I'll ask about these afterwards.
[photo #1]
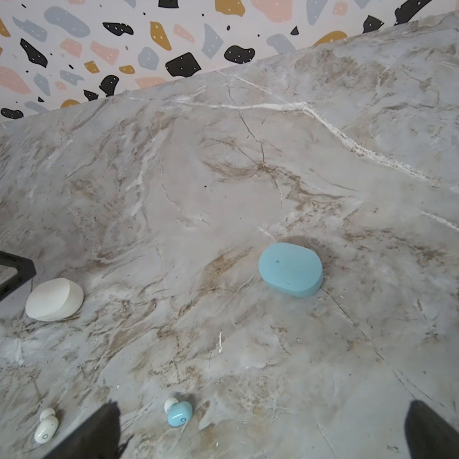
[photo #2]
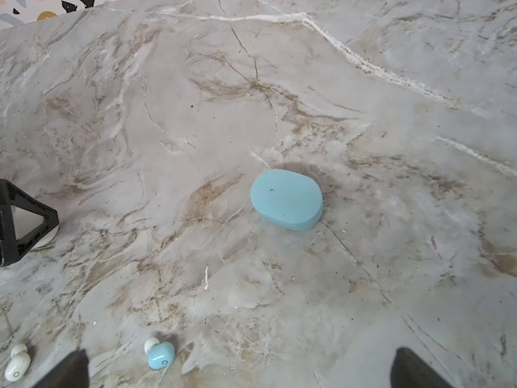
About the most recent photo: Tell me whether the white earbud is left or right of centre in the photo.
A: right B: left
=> B
